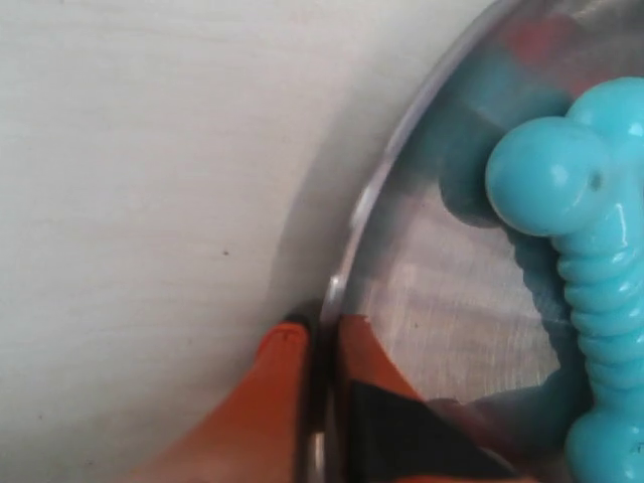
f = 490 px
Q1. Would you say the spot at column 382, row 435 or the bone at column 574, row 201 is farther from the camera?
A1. The bone at column 574, row 201

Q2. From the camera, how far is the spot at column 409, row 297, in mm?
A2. 130 mm

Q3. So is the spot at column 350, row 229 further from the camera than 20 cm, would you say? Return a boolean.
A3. False

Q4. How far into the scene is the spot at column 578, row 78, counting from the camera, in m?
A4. 0.140 m

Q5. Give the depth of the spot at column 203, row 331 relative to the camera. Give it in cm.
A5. 11.5 cm

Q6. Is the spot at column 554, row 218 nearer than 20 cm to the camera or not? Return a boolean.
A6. True

